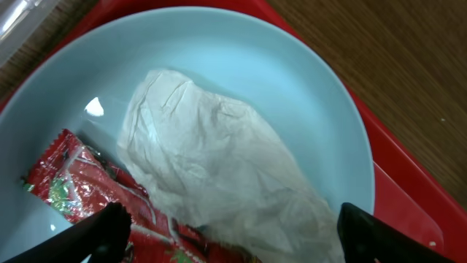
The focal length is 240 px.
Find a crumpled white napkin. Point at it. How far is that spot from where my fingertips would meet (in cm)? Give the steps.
Where the fingertips would meet: at (231, 216), depth ≈ 9.5 cm
Crumpled white napkin: at (211, 161), depth ≈ 12.7 cm
Ahead = object depth - fingertip depth = 12.7 - 9.5 = 3.2 cm
Right of the fingertips ≈ -1.1 cm
Down from the fingertips ≈ -1.8 cm
Straight-line distance = √(ahead² + right² + down²) = √(3.2² + (-1.1)² + (-1.8)²) = 3.8 cm
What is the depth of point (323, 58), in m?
0.149
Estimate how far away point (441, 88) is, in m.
0.177
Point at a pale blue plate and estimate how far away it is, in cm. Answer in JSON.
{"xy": [292, 80], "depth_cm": 12.9}
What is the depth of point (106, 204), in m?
0.113
